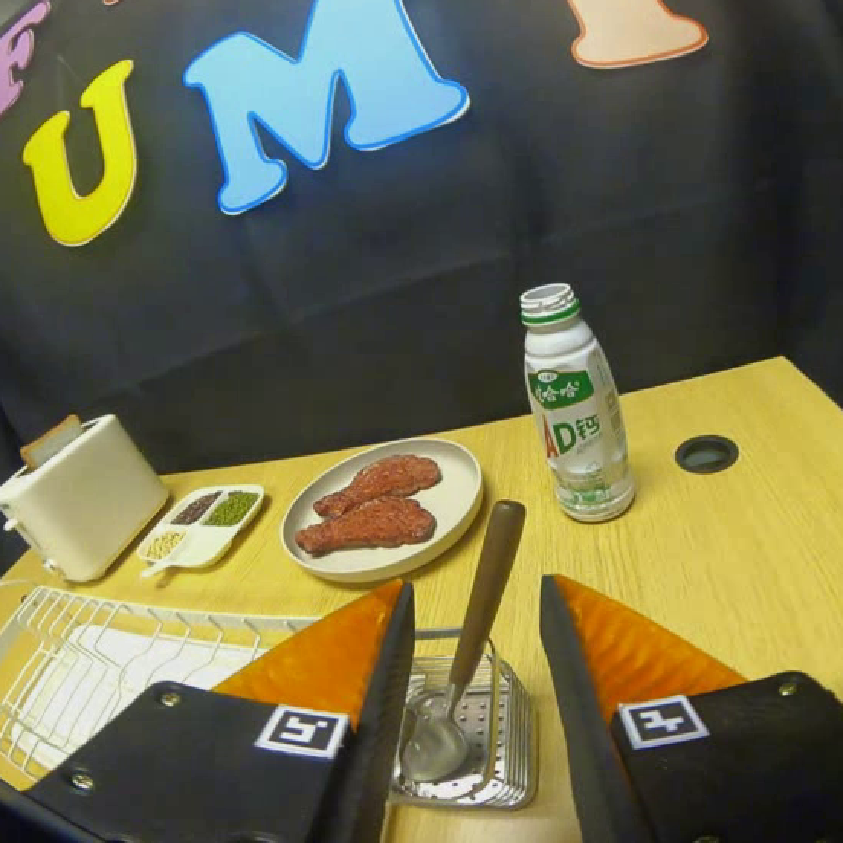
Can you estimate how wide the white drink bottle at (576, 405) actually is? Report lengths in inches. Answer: 2.2
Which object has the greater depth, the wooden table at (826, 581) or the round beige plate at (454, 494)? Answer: round beige plate
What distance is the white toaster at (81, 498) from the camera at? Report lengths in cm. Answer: 47.2
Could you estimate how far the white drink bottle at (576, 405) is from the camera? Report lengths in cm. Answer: 30.8
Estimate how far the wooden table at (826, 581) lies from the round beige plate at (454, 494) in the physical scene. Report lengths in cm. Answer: 32.0
